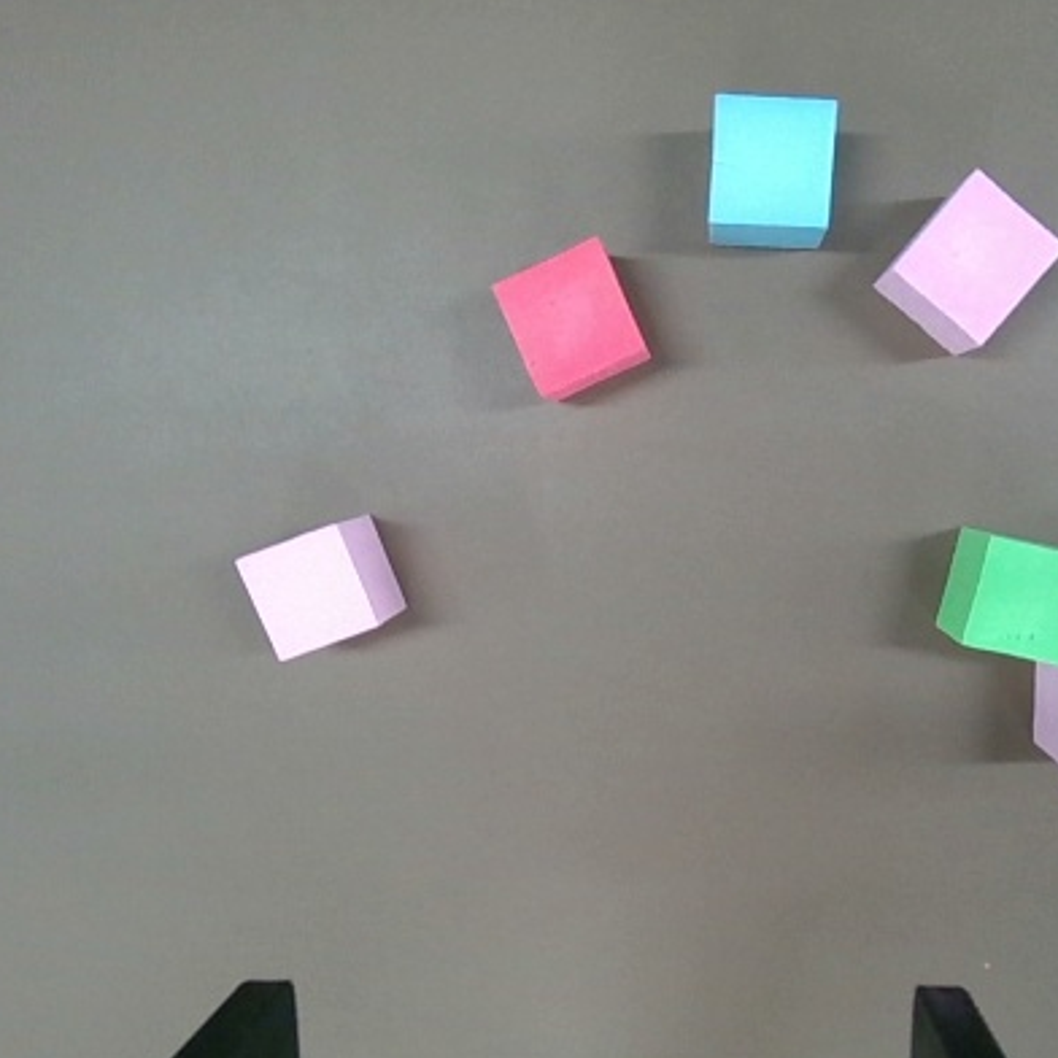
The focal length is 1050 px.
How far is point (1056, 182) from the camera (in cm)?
56.8
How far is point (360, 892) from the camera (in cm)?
66.3
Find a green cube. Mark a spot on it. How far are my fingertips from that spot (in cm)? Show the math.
Where the fingertips would meet: at (604, 1046), depth: about 16.4 cm
Green cube: at (1021, 595), depth: about 55.3 cm
Ahead = object depth - fingertip depth = 55.3 - 16.4 = 38.9 cm
Right of the fingertips: about 19.6 cm
Down from the fingertips: about -9.2 cm
Straight-line distance = sqrt(ahead^2 + right^2 + down^2) = sqrt(38.9^2 + 19.6^2 + (-9.2)^2) = 44.5 cm
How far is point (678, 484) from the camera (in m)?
0.61
